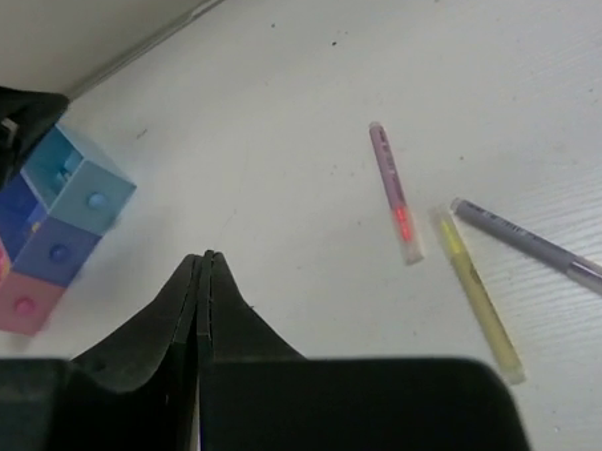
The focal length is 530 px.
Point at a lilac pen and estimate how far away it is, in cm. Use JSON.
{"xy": [409, 240], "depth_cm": 36.8}
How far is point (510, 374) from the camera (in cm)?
29.9
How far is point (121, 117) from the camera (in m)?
0.69
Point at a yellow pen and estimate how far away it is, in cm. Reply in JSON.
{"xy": [506, 358], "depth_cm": 30.1}
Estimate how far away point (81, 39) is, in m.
0.76
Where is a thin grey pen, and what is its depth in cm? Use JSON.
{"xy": [581, 265], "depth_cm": 29.7}
